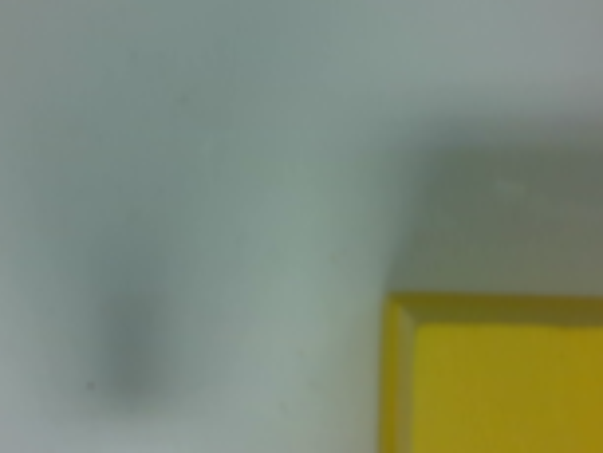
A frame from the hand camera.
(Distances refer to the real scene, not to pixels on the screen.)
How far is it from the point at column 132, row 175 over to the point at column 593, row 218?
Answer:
Approx. 7 cm
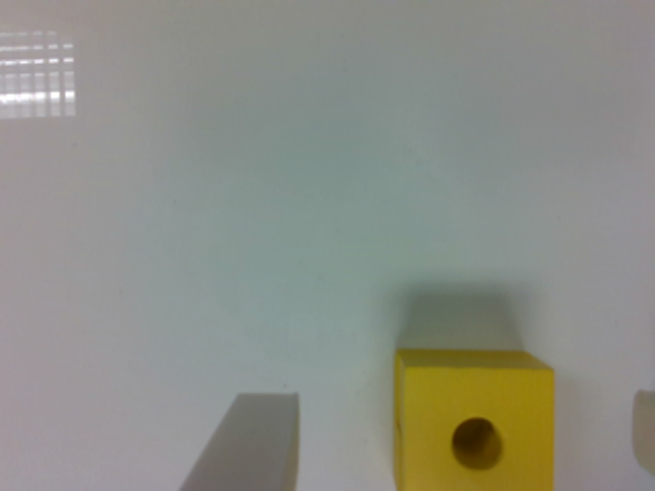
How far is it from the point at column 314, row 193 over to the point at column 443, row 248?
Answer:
Approx. 5 cm
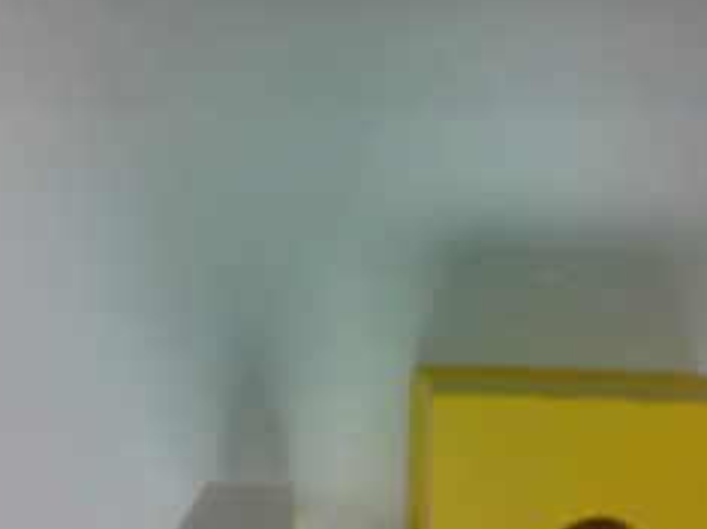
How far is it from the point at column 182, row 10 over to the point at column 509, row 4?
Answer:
Approx. 6 cm
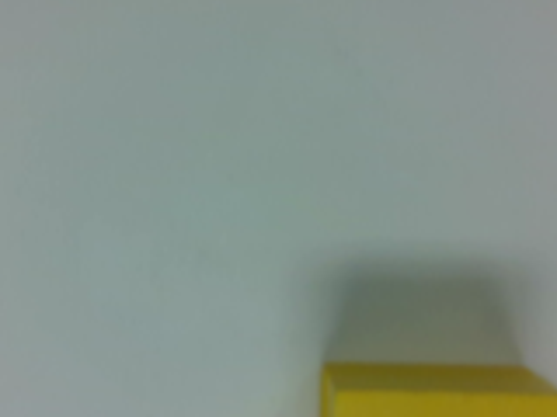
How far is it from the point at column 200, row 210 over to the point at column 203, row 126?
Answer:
Approx. 2 cm
